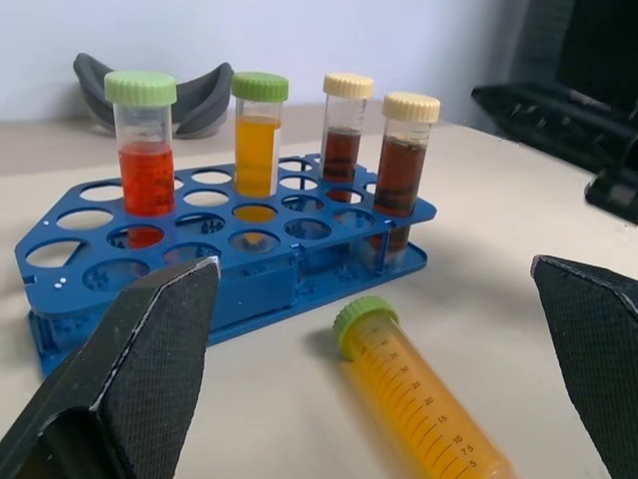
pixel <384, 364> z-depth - 8.2 inches
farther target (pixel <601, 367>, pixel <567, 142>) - pixel <567, 142>
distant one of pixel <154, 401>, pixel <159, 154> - pixel <159, 154>
